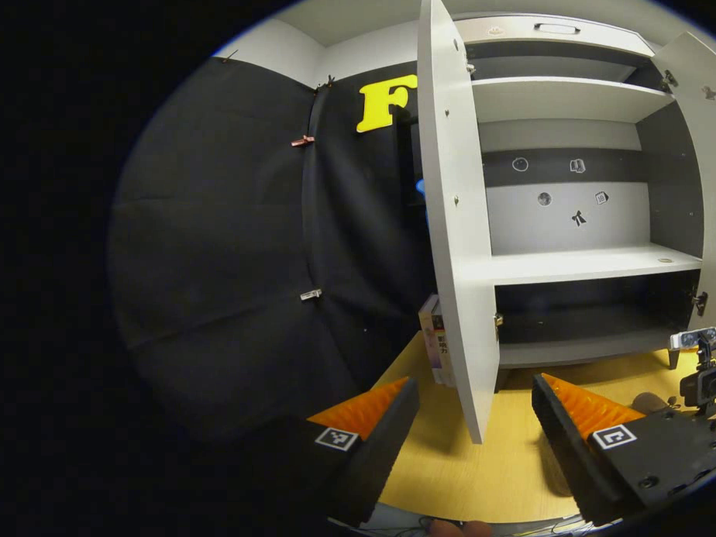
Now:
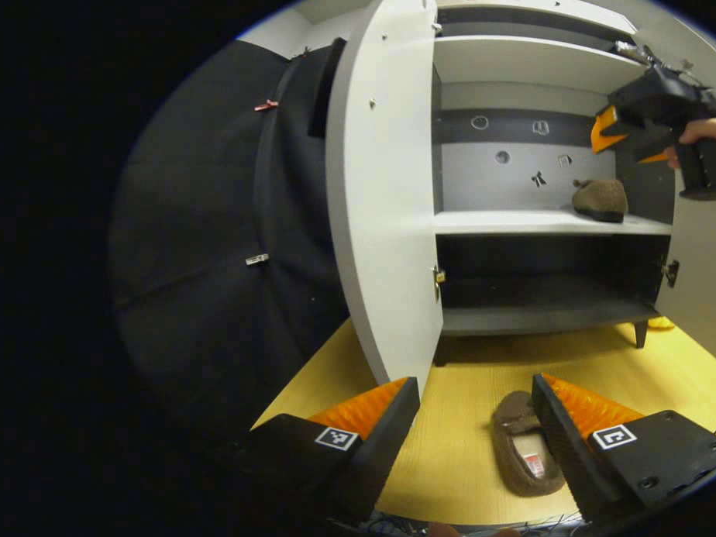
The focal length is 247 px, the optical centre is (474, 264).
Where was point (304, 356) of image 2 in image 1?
[355, 381]
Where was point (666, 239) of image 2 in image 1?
[696, 272]
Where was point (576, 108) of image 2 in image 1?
[609, 141]
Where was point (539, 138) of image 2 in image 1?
[577, 176]
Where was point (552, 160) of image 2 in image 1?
[590, 197]
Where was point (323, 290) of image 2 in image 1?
[376, 321]
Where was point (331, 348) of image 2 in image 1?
[391, 378]
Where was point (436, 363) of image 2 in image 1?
[496, 390]
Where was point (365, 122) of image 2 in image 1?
[451, 222]
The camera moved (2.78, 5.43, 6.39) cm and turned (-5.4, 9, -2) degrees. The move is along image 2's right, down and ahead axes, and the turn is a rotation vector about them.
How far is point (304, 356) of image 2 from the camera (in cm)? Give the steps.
In image 1: (355, 381)
Lens distortion: too large to triangulate
Depth ≈ 83.1 cm
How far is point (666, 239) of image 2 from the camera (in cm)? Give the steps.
In image 1: (696, 272)
Lens distortion: too large to triangulate
Depth ≈ 39.6 cm
